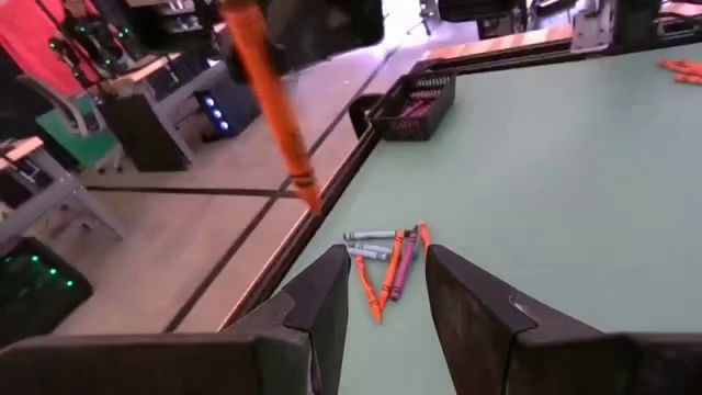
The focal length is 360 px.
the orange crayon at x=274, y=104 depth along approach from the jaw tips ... 1.1 cm
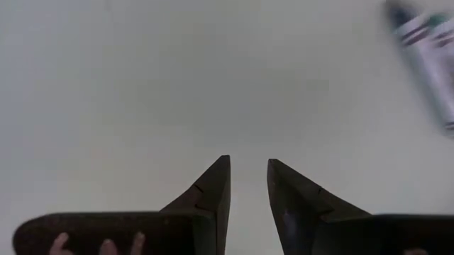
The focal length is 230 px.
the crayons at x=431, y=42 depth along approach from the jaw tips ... 4.1 cm
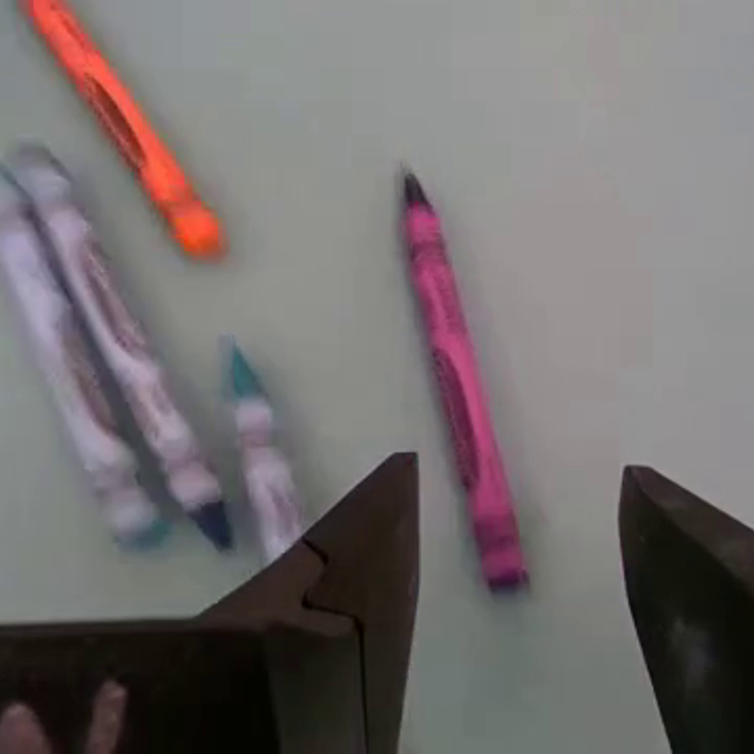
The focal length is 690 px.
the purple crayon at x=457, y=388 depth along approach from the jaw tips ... 3.6 cm
